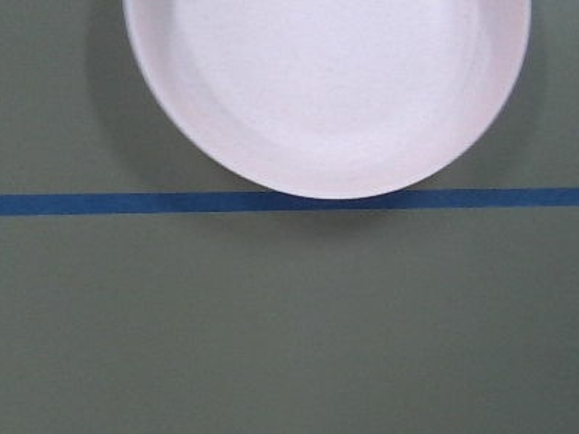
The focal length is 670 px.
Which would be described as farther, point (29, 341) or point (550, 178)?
point (550, 178)

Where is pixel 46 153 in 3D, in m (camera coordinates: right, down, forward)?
(-0.116, -0.030, 0.332)

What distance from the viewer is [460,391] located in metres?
0.345

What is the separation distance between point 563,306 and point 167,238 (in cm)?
21.5

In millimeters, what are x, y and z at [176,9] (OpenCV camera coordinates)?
(-55, -100, 337)

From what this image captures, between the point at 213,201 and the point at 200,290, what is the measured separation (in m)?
0.045

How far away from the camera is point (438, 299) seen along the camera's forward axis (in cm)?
34.9

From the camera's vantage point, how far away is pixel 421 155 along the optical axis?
337mm

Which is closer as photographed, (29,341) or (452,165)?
(29,341)

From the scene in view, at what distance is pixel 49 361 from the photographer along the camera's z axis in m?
0.322

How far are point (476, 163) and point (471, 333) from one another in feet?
0.300

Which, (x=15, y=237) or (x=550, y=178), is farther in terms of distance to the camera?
(x=550, y=178)

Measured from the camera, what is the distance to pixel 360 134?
0.345m

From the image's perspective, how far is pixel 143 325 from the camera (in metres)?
0.329

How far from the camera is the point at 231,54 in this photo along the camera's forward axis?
0.341 m

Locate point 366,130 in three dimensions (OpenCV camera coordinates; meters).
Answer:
(0.040, -0.044, 0.345)

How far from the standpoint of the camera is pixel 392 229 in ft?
1.145

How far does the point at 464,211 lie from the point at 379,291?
6.4 centimetres

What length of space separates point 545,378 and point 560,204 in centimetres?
9.6

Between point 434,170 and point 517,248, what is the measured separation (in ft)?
0.237

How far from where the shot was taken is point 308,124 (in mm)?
342
